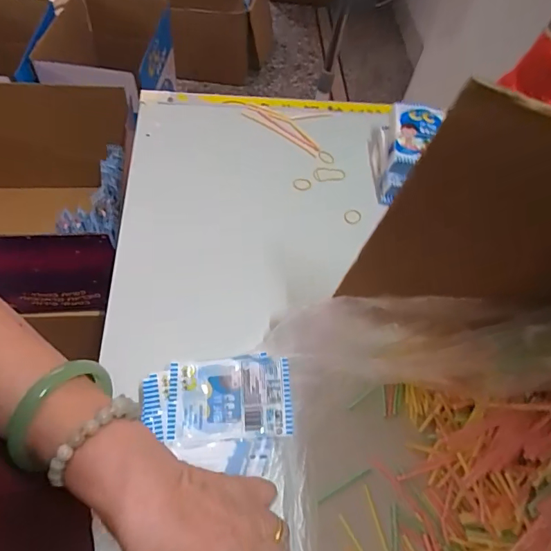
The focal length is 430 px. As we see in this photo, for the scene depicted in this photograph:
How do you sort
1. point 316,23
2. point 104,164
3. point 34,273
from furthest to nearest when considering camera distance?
point 316,23 → point 104,164 → point 34,273

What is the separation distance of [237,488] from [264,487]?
31mm

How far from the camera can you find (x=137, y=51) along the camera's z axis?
3.915 ft

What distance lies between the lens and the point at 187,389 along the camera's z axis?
14.72 inches

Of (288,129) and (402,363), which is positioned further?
(288,129)

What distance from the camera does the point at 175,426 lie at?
362 mm

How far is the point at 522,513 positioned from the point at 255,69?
1.857 meters

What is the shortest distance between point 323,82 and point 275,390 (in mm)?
966

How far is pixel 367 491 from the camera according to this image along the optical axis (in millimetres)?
366

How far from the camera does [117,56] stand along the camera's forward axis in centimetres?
122.7

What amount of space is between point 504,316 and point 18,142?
29.70 inches

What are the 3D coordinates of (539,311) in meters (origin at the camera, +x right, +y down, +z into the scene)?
(0.201, 0.027, 0.329)

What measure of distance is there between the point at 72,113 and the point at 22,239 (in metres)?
0.266

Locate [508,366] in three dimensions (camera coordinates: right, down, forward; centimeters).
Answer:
(16.9, 6.6, 31.4)

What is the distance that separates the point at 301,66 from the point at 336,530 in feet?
6.049

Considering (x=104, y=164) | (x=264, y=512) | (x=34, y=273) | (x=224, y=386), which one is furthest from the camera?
(x=104, y=164)

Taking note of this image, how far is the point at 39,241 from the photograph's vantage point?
19.87 inches

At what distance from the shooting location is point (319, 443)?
39.0 cm

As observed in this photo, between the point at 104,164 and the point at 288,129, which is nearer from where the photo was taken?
the point at 288,129

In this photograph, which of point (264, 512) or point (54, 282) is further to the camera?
point (54, 282)

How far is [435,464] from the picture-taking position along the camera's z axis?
37.4 cm

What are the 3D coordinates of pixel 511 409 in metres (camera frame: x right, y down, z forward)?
(0.193, 0.110, 0.355)

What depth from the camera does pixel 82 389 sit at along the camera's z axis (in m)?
0.288
